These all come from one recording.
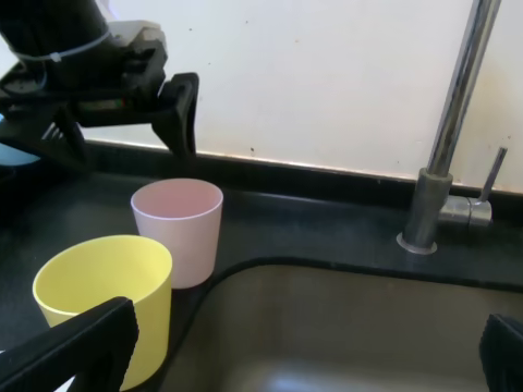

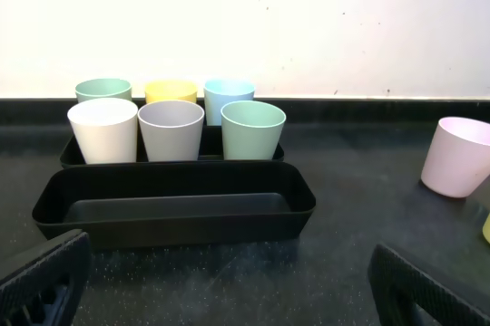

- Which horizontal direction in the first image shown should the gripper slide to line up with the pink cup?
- left
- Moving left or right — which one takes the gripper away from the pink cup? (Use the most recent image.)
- left
